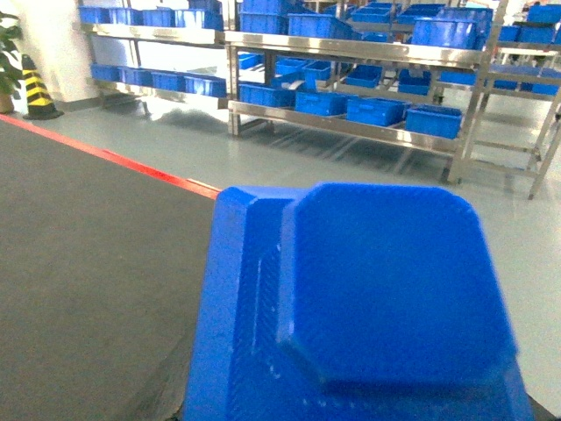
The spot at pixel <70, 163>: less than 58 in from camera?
Yes.
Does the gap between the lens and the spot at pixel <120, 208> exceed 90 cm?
No.
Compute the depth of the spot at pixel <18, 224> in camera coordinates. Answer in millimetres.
519 mm.
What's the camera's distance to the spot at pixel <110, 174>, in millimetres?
679 mm.
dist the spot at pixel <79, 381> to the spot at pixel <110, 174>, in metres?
0.468 m.
